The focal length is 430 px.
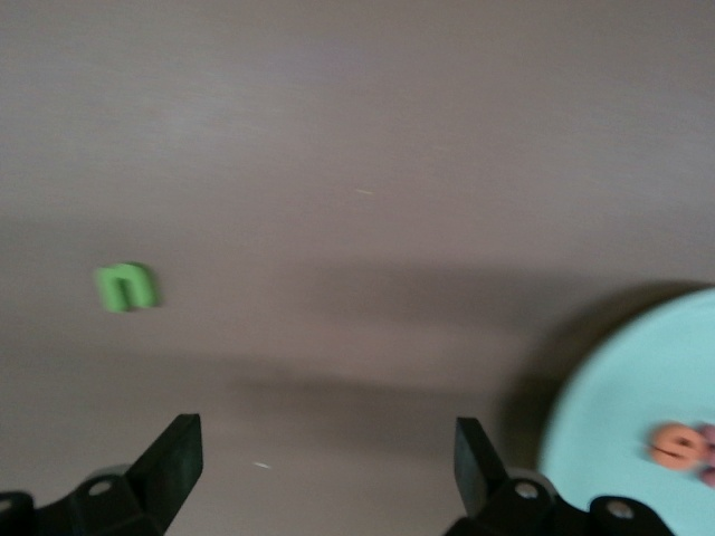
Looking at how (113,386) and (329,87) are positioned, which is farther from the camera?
(113,386)

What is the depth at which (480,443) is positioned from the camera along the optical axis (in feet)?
0.416

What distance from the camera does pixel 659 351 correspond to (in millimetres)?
229

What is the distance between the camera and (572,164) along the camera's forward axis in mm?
219

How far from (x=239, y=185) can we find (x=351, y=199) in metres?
0.057

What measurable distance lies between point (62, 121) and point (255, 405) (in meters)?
0.177

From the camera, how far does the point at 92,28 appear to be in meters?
0.206

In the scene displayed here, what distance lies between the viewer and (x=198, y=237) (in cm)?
22.3

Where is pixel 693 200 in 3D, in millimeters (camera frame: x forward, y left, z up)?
(223, -173, 36)

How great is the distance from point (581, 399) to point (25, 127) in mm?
314

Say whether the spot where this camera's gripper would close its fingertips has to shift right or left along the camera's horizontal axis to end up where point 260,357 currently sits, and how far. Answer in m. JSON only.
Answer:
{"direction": "left", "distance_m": 0.043}

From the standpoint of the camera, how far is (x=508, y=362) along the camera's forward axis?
236mm

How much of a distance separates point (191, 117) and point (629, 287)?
0.244 meters

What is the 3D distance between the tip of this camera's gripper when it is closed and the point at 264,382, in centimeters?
8.4

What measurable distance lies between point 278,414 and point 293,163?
13.7 cm

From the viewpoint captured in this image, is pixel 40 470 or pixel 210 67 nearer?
pixel 210 67

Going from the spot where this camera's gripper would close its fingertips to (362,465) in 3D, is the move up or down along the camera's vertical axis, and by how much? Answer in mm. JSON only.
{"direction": "down", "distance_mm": 52}

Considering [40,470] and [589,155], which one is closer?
[589,155]

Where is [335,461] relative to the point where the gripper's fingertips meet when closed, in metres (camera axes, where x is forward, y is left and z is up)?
(0.081, 0.003, -0.050)

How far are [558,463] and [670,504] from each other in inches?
3.21

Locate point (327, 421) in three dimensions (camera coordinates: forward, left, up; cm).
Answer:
(24.1, 1.8, -8.5)

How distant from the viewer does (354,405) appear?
24.0 cm

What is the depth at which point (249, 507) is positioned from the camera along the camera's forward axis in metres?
0.249

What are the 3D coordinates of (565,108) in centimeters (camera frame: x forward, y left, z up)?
(21.5, -10.3, 8.1)

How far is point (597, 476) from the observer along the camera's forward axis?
24.1cm
